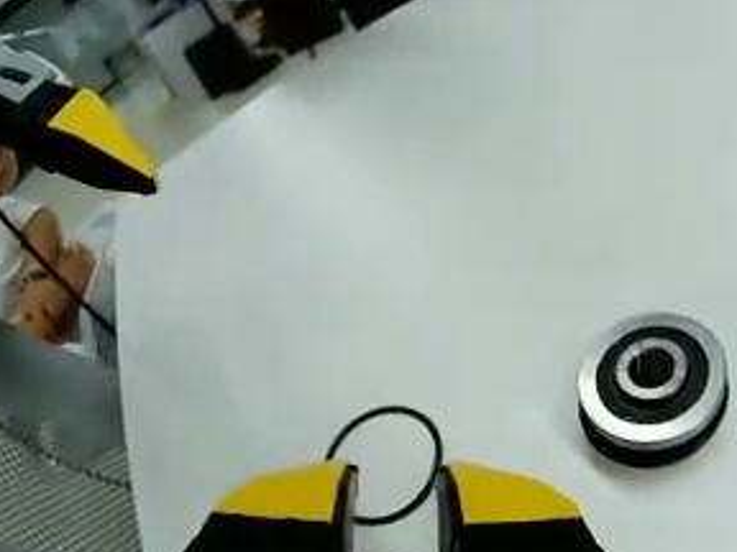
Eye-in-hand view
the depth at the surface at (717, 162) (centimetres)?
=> approx. 18.4 cm
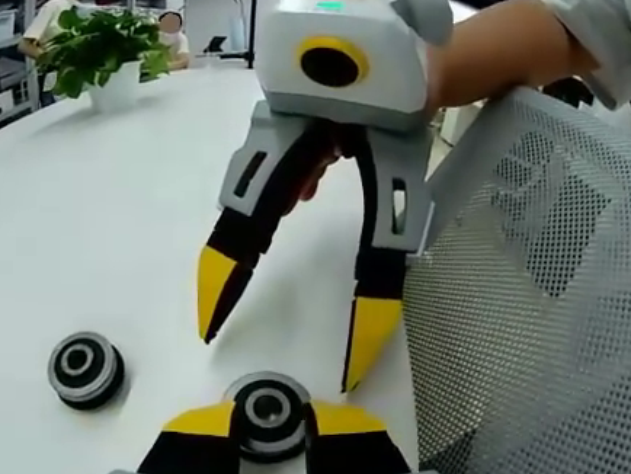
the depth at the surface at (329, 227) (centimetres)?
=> approx. 27.2 cm
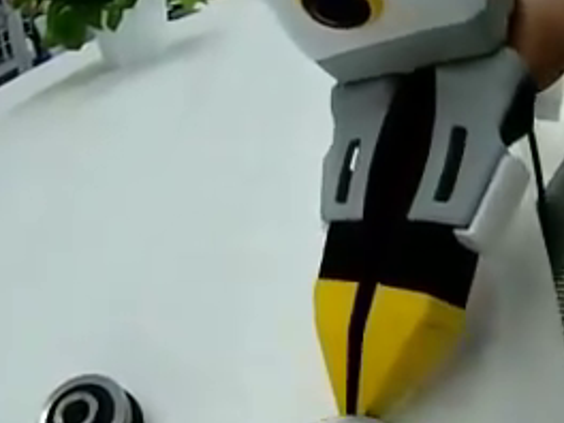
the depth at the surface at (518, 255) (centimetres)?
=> approx. 20.5 cm
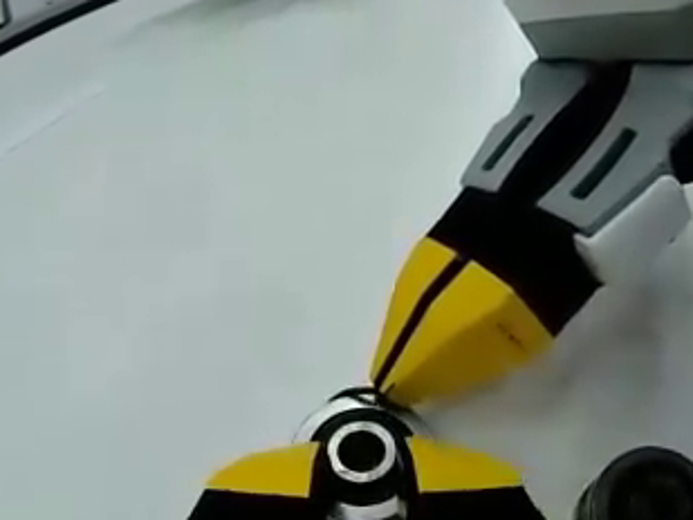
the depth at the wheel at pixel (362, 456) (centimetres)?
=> approx. 12.5 cm
